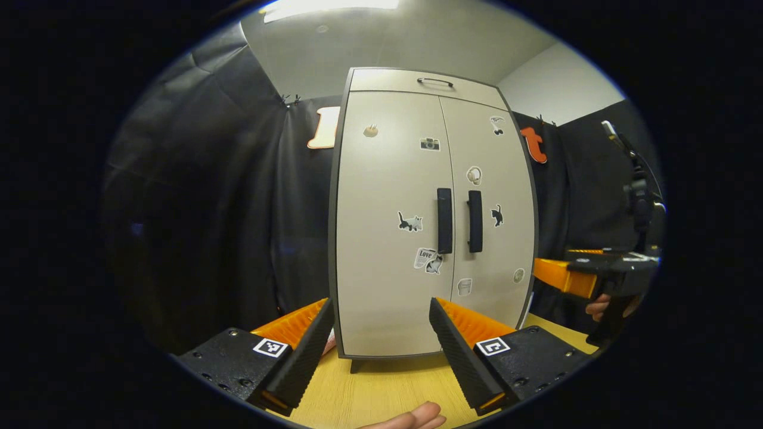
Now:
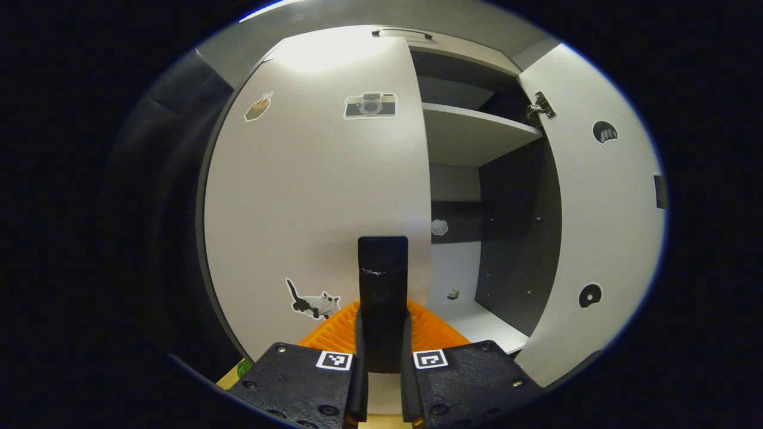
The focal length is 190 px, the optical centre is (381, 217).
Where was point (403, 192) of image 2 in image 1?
[445, 176]
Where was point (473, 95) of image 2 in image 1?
hidden
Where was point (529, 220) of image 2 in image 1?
hidden
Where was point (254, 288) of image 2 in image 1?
[374, 219]
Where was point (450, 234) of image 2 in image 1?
hidden
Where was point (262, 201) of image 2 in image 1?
[385, 176]
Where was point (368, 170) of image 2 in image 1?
[431, 167]
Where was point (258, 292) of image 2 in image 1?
[376, 221]
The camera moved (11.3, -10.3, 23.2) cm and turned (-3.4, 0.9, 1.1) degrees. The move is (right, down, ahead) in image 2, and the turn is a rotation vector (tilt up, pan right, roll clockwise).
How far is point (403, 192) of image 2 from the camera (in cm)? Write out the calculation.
Match in image 1: (445, 176)
Lens distortion: too large to triangulate
Estimated depth ≈ 15.8 cm
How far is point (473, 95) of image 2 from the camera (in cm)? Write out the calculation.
Match in image 1: hidden, so can't triangulate
Estimated depth ≈ 33.2 cm
